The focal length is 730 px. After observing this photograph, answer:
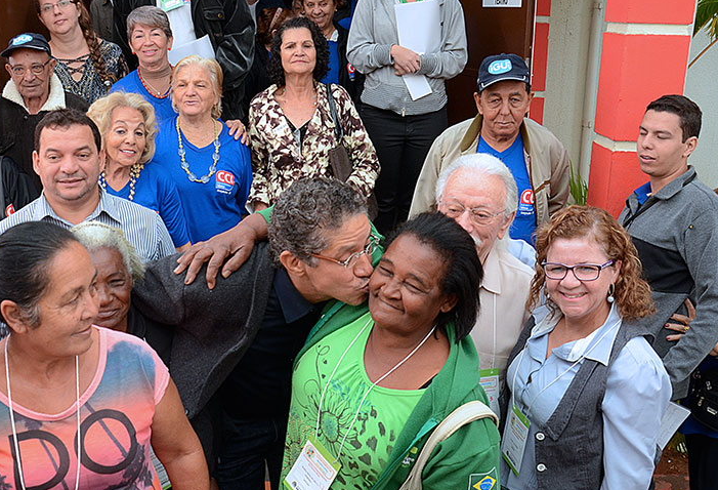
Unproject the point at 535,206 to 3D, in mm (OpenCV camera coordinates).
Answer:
(961, -209, 4013)

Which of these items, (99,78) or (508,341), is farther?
(99,78)

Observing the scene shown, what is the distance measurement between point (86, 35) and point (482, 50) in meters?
2.75

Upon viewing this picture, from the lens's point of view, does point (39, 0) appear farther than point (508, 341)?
Yes

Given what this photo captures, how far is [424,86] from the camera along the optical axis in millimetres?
4969

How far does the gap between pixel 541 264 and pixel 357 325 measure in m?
0.77

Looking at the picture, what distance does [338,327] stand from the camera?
8.05 feet

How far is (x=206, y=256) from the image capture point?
2604mm

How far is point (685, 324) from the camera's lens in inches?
126

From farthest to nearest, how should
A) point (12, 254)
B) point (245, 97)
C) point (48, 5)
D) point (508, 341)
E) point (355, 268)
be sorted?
point (245, 97)
point (48, 5)
point (508, 341)
point (355, 268)
point (12, 254)

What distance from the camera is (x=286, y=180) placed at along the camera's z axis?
4.21m

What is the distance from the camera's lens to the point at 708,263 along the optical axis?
309 cm

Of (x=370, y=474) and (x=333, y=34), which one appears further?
(x=333, y=34)

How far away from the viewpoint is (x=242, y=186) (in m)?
4.17

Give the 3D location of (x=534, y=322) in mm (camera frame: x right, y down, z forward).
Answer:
(675, 298, 2831)

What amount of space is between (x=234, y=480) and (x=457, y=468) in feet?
3.80

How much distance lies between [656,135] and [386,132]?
6.98 ft

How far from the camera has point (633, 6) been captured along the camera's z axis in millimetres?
3954

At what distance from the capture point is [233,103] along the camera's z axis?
16.2 ft

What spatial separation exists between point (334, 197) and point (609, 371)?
3.61ft

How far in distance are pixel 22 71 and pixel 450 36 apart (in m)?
2.72

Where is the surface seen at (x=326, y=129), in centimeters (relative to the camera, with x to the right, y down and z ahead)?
(-19, -67, 427)

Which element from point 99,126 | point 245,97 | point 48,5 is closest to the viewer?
point 99,126
